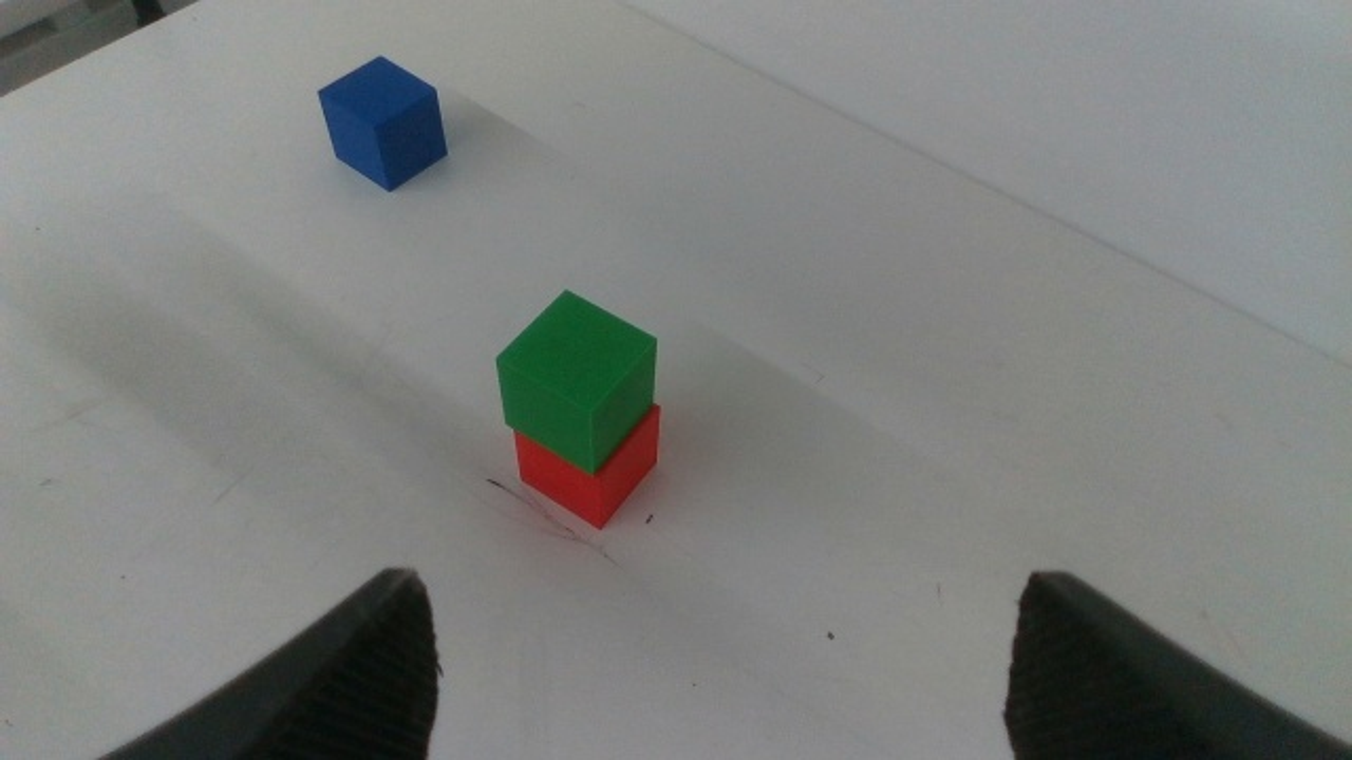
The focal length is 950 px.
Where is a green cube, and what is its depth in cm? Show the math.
Location: (579, 359)
Edge pixels: (514, 341), (641, 417)
Apparent size = sqrt((641 - 514)^2 + (417 - 341)^2) = 148 px
True size: about 6.9 cm
Depth = focal length * true size / apparent size = 950 * 6.9 / 148 = 44.3 cm
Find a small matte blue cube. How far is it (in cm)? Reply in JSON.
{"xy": [383, 108], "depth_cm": 56.6}
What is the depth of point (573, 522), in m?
0.482
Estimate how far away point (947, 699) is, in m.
0.439
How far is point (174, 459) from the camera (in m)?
0.491
